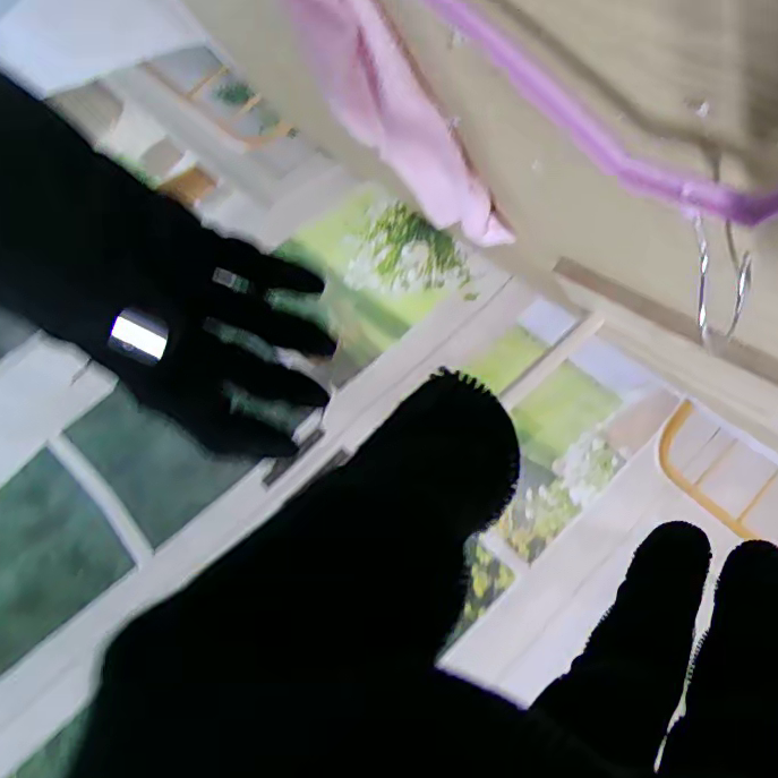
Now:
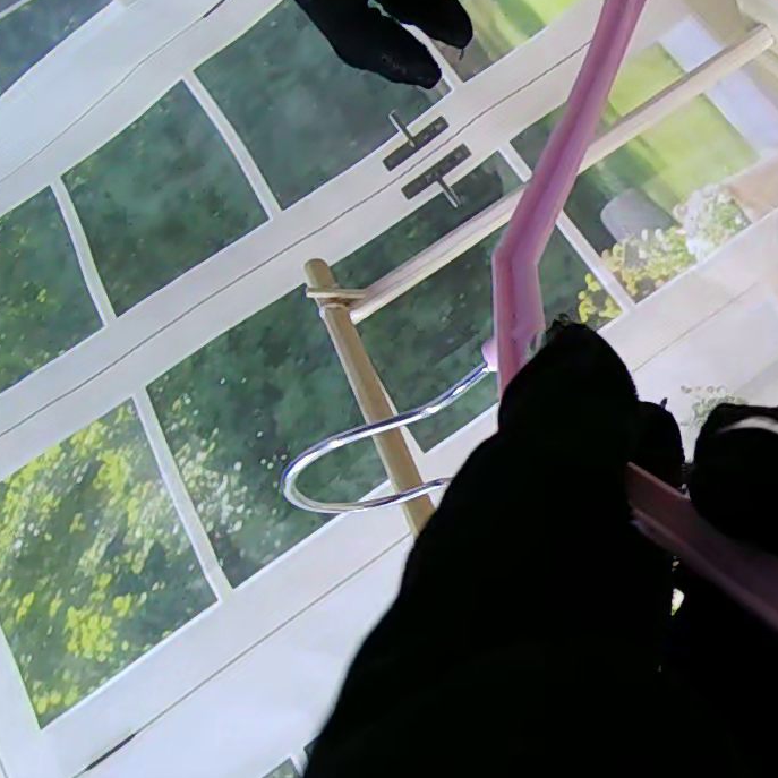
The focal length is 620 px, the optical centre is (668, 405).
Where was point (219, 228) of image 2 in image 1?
[81, 586]
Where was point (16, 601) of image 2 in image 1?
out of view
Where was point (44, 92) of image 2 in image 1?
out of view
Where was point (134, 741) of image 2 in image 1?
out of view
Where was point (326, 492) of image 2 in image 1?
out of view
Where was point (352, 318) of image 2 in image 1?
hidden
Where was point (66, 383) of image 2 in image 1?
out of view
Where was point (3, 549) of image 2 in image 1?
out of view
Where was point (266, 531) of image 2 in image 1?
out of view
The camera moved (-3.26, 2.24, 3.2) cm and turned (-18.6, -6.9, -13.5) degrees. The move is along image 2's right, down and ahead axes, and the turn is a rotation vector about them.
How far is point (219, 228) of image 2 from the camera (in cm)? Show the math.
Same point in image 1: (81, 586)
Lens distortion: too large to triangulate
Estimated depth ≈ 59.1 cm
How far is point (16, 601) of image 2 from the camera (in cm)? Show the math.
Same point in image 1: out of view, so can't triangulate
Estimated depth ≈ 50.2 cm
